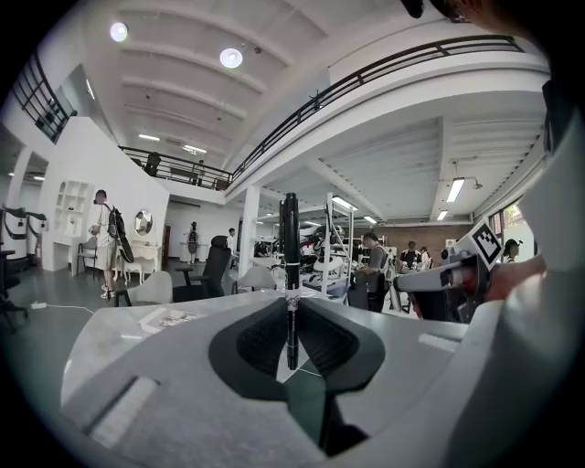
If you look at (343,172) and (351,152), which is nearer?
(351,152)

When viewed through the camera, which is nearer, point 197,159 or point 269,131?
point 269,131

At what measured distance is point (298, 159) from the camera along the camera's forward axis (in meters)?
1.98

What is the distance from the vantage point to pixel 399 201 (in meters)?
3.59

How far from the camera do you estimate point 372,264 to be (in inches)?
62.96

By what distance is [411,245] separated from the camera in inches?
145.03

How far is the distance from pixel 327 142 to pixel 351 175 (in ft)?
4.87

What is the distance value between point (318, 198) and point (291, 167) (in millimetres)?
2431

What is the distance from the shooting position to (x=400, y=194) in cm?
309.5

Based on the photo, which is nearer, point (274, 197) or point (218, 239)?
point (218, 239)

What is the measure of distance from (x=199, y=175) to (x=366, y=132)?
5.56 m

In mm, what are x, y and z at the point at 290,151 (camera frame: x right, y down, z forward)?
(-25, -1278, 2017)

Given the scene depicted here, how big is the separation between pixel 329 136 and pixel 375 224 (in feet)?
16.90

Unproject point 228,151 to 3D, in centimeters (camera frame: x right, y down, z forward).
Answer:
(-338.3, -433.3, 646.5)

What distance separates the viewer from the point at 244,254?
117.12 inches

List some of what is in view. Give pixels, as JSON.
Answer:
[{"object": "black marker", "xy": [290, 266]}]

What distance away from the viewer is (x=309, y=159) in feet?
6.45

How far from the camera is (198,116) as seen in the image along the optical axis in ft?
14.20
